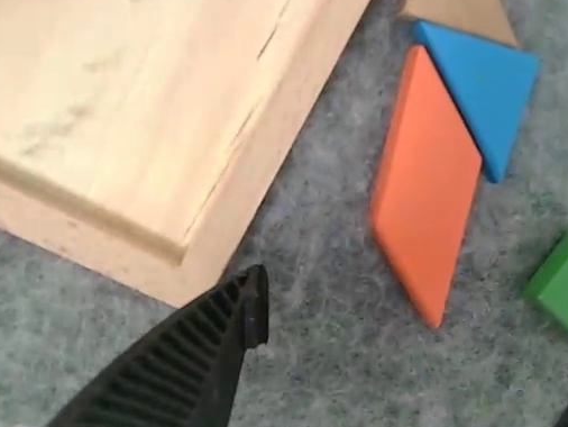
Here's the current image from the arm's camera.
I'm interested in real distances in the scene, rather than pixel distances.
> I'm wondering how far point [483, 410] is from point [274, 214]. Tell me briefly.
About 3.5 in.
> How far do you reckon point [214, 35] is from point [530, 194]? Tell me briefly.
The distance is about 3.9 in.
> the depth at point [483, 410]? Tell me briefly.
It's roughly 6.1 in from the lens.
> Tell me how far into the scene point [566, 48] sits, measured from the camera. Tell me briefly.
Point [566, 48] sits about 5.6 in away.
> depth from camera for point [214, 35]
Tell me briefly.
4.9 in or so.
